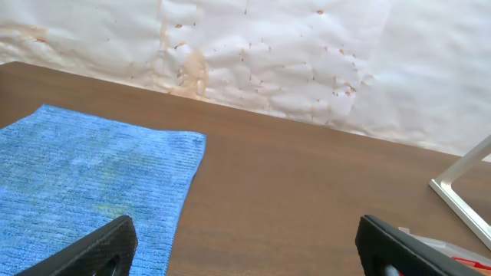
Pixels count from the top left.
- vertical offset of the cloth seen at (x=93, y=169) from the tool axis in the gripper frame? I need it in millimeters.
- Down: 112 mm
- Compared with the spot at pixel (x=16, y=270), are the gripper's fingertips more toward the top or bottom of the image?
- Top
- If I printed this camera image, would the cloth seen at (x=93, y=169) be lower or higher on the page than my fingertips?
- Higher
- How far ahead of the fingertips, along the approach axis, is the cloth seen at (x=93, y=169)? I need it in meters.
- 0.197 m
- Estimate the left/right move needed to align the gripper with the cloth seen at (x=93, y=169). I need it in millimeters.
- Left: 213 mm
